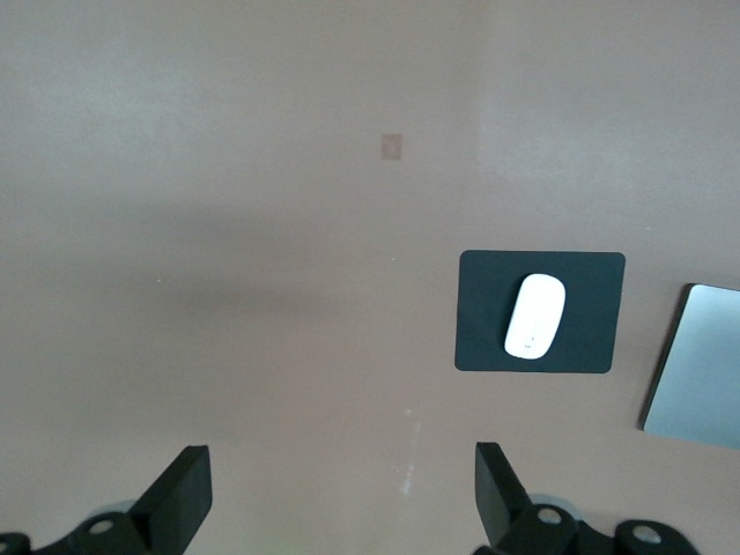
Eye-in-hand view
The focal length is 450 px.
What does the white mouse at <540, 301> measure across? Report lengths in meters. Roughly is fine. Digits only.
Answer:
0.06
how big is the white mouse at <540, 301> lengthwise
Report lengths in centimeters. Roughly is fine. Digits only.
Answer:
11
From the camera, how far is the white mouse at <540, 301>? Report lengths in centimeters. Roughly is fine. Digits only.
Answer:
56
